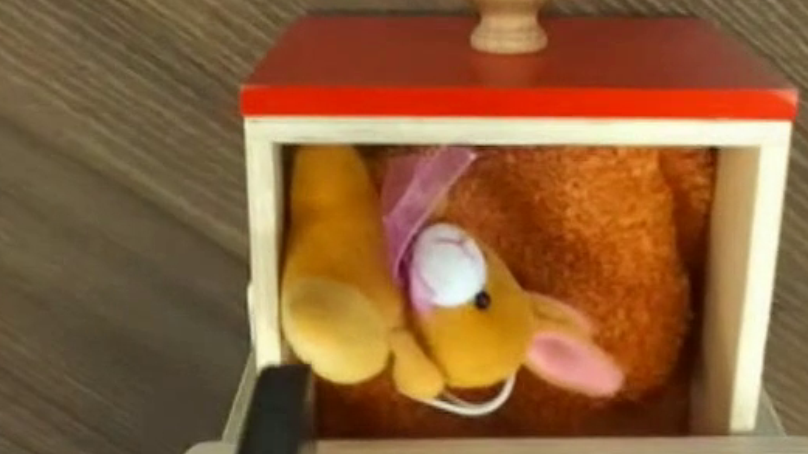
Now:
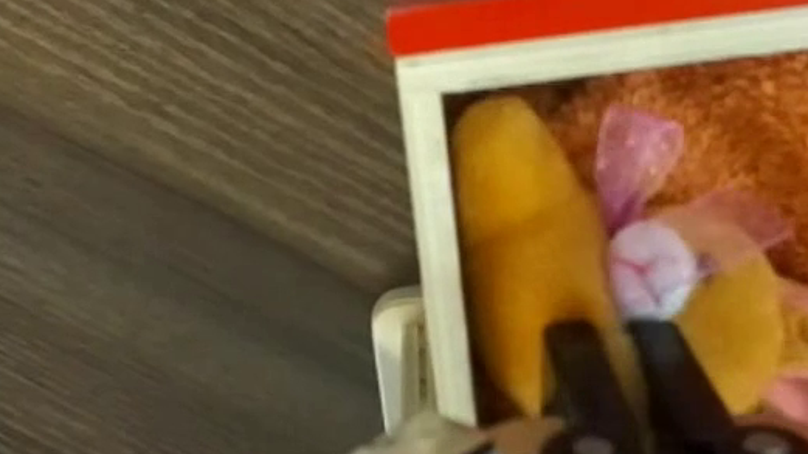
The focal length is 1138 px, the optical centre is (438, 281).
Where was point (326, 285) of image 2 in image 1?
[215, 256]
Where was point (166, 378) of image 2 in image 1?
[92, 318]
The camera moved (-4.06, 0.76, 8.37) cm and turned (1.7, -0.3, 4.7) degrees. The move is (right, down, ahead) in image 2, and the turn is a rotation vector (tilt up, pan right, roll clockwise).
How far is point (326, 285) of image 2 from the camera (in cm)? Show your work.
In image 1: (215, 256)
Lens distortion: small
Without the rotation = (215, 256) rotated by (-1.7, 0.3, -4.7) degrees = (221, 308)
Shift in x = 221 - 326 = -105 px
Pixels from centre = 221 - 438 = -217 px
Depth = (focal length × move right - pixels from centre × move ahead) / shift = (1138 × (-4.06) - (-217) × 8.37) / (-105) = (-4620.28 - (-1816.29)) / (-105) = -2803.99 / (-105) = 26.7 cm
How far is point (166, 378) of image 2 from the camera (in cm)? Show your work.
In image 1: (92, 318)
Lens distortion: small
Without the rotation = (92, 318) rotated by (-1.7, 0.3, -4.7) degrees = (103, 380)
Shift in x = 103 - 166 = -63 px
Pixels from centre = 103 - 438 = -335 px
Depth = (focal length × move right - pixels from centre × move ahead) / shift = (1138 × (-4.06) - (-335) × 8.37) / (-63) = (-4620.28 - (-2803.95)) / (-63) = -1816.33 / (-63) = 28.8 cm
